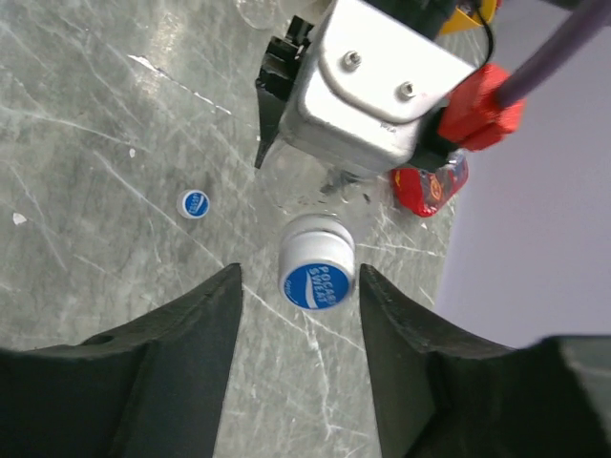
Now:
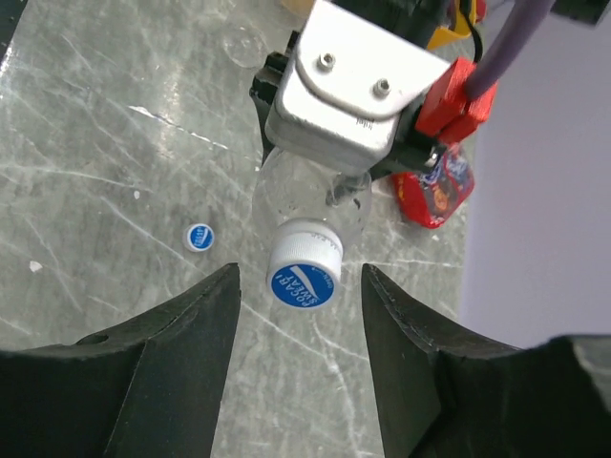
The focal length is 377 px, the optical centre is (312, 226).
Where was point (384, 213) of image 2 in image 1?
[379, 197]
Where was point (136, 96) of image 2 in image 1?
[138, 46]
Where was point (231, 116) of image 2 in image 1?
[237, 80]
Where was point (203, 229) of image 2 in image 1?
[199, 196]
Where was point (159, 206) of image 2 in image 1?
[155, 167]
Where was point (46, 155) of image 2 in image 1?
[36, 99]
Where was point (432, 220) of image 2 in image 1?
[425, 209]
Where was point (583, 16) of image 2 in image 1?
moved
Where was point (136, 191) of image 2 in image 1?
[132, 149]
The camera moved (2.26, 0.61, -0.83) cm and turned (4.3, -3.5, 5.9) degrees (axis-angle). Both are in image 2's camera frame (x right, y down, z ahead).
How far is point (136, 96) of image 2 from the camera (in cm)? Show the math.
Match in image 1: (138, 46)
Lens distortion: small
With the camera's turn undone = (138, 46) rotated by (-4.3, 3.5, -5.9) degrees = (155, 100)
Shift in x = 155 - 136 = 19 px
Pixels from centre = 155 - 312 = -157 px
Depth = (focal length × move right - pixels from centre × move ahead) / shift = (377 × 2.26 - (-157) × (-0.83)) / 19 = (852.02 - 130.31) / 19 = 721.71 / 19 = 38.0 cm
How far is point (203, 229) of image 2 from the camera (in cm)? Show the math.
Match in image 1: (199, 196)
Lens distortion: small
With the camera's turn undone = (199, 196) rotated by (-4.3, 3.5, -5.9) degrees = (223, 235)
Shift in x = 223 - 203 = 20 px
Pixels from centre = 223 - 312 = -89 px
Depth = (focal length × move right - pixels from centre × move ahead) / shift = (377 × 2.26 - (-89) × (-0.83)) / 20 = (852.02 - 73.87) / 20 = 778.15 / 20 = 38.9 cm
